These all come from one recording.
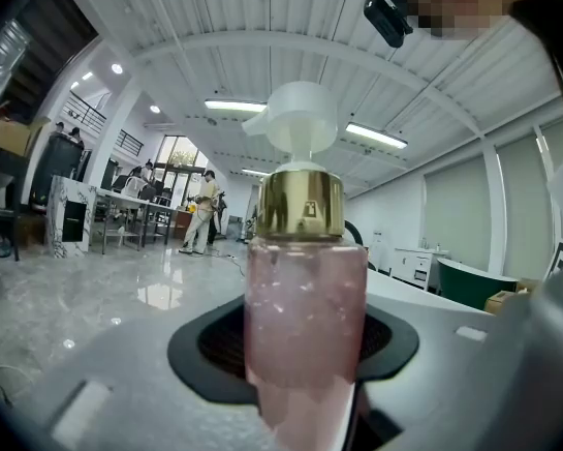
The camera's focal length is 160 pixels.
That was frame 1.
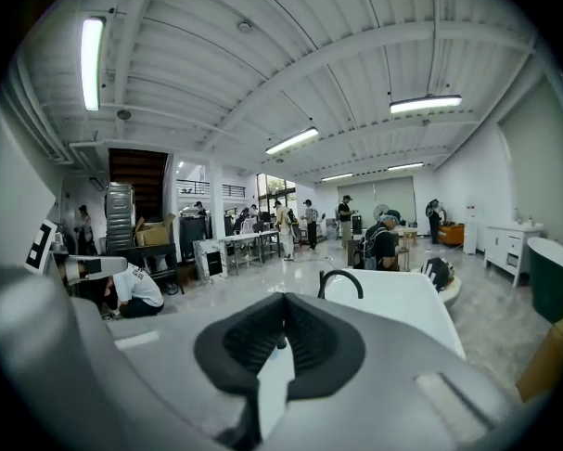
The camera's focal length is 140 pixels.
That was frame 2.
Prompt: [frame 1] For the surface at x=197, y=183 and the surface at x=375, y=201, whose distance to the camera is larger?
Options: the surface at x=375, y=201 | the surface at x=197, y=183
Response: the surface at x=197, y=183

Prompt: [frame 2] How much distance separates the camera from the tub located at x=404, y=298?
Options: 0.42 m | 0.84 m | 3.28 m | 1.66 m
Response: 0.84 m

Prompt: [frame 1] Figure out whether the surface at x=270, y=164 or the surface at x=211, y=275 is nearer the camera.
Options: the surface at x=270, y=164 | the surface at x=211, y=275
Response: the surface at x=211, y=275

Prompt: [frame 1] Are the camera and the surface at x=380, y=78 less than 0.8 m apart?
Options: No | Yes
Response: No

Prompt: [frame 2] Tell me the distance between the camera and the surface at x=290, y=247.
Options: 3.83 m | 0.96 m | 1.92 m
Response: 3.83 m

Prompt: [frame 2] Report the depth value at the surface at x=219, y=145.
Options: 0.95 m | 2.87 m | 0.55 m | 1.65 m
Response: 2.87 m

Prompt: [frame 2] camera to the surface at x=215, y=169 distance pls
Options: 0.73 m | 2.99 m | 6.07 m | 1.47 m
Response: 2.99 m

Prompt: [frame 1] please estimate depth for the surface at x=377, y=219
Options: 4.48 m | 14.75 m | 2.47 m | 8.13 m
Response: 4.48 m

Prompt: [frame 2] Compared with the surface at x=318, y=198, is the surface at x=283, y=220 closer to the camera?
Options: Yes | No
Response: Yes

